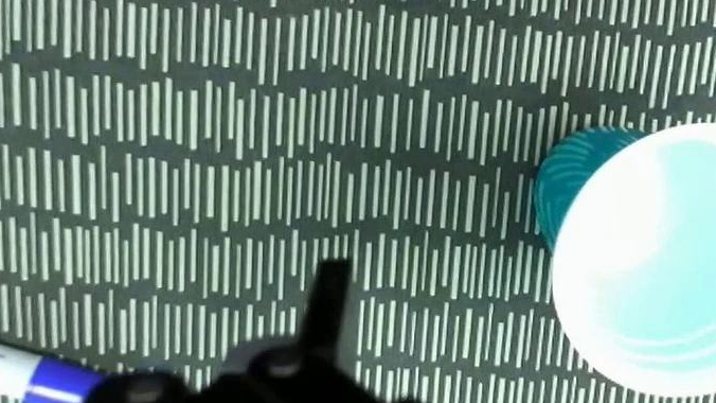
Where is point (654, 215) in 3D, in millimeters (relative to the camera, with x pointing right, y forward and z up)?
(113, 290, -6)

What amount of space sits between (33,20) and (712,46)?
308 mm

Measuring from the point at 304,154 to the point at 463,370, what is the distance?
136 millimetres

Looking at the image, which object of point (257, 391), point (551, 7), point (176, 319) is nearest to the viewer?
point (257, 391)

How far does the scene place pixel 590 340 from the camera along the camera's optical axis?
27.5cm

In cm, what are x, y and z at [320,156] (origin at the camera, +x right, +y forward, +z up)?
(-1.7, 36.3, 2.1)

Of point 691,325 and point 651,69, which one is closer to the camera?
point 691,325

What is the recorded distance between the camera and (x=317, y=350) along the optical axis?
0.407 feet

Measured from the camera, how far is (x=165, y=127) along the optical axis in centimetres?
35.8

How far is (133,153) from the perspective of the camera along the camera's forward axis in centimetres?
36.0

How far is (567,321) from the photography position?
0.873 feet

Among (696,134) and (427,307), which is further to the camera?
(427,307)

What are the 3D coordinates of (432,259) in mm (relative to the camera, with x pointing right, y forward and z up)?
(37, 378, -28)

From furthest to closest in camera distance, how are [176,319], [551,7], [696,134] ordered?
1. [176,319]
2. [551,7]
3. [696,134]

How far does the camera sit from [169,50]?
13.78 inches

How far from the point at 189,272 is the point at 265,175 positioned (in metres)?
0.059

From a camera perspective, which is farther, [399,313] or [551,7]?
[399,313]

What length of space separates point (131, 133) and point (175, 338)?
3.96 inches

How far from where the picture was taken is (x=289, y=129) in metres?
0.360

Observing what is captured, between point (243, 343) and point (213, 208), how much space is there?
25.6 centimetres

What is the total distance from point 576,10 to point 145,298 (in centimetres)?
24.3

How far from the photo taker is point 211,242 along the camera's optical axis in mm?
371

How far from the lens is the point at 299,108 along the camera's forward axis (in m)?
0.358
